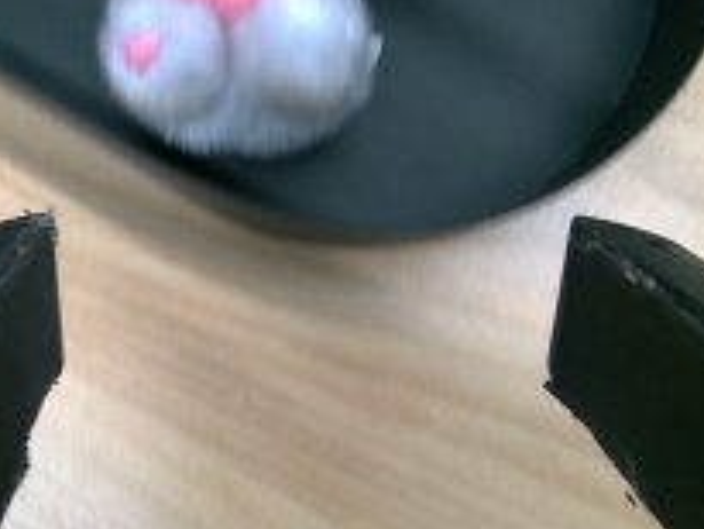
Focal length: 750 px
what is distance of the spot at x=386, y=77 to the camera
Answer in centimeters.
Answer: 18.0 cm
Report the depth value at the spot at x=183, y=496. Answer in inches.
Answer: 6.5 in
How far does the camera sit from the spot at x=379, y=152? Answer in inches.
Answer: 7.0 in
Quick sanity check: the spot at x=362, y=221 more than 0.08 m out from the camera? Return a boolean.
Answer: True
